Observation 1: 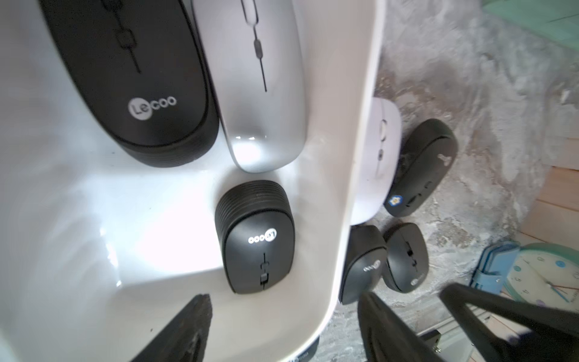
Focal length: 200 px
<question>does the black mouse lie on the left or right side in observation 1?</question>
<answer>right</answer>
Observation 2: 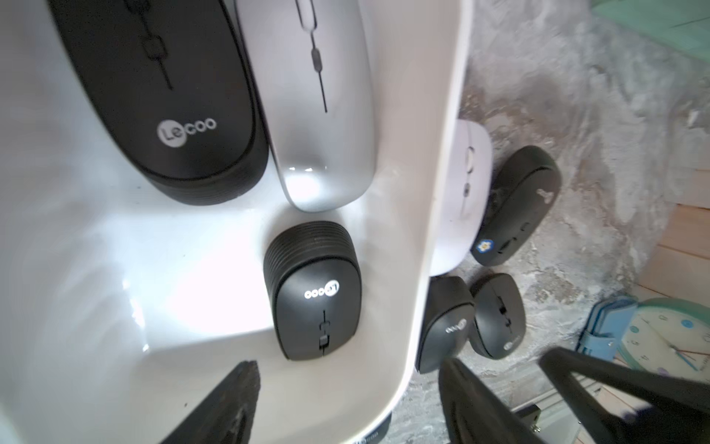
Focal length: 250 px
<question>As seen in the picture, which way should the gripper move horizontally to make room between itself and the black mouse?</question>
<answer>left</answer>
